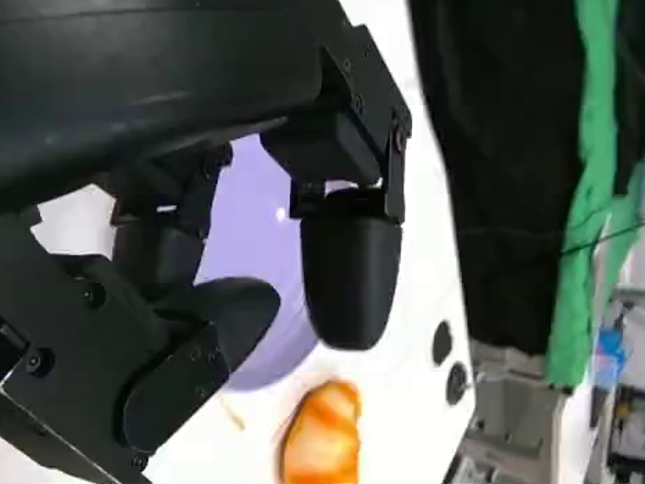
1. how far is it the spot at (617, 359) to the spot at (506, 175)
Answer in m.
0.700 m.
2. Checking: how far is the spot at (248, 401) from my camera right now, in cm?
37.9 cm.
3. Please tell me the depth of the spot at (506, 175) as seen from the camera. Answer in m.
0.895 m.
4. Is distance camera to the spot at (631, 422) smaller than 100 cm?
No.
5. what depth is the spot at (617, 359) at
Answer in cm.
130.1 cm.
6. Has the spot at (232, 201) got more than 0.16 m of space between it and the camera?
Yes.
